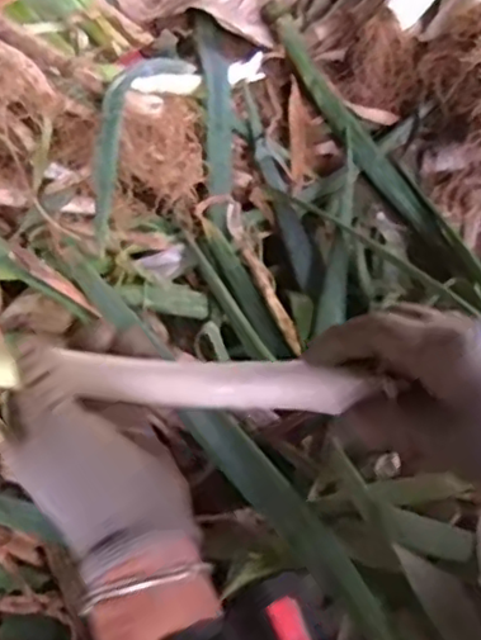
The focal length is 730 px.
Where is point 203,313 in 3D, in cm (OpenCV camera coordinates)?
(-3.8, -0.8, 77.8)

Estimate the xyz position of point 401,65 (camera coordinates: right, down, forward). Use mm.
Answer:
(208, -329, 923)

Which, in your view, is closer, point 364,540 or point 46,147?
point 364,540

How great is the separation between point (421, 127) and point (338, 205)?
0.189 metres

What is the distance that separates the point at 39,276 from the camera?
727 mm

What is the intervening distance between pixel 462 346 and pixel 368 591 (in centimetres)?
31.7

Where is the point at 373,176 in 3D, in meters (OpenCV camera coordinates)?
(0.171, -0.183, 0.920)

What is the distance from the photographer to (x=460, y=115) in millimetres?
901

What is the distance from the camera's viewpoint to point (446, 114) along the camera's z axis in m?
0.915

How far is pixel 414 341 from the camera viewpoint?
1.100 feet

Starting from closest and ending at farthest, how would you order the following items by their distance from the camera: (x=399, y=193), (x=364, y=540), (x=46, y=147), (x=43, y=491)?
1. (x=43, y=491)
2. (x=364, y=540)
3. (x=46, y=147)
4. (x=399, y=193)

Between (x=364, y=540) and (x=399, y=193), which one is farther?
(x=399, y=193)

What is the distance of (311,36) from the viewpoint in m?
1.003

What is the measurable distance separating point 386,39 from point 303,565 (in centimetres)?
64.7

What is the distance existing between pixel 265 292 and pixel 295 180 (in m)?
0.189

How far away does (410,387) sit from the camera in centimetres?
33.6

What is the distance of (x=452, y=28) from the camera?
885 mm

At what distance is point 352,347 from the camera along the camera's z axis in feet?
1.196

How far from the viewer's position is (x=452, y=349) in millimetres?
330

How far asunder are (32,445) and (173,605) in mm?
100

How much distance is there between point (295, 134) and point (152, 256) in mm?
301

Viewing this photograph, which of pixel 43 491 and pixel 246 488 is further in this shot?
pixel 246 488

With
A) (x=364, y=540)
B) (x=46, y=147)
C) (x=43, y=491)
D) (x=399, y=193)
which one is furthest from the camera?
(x=399, y=193)
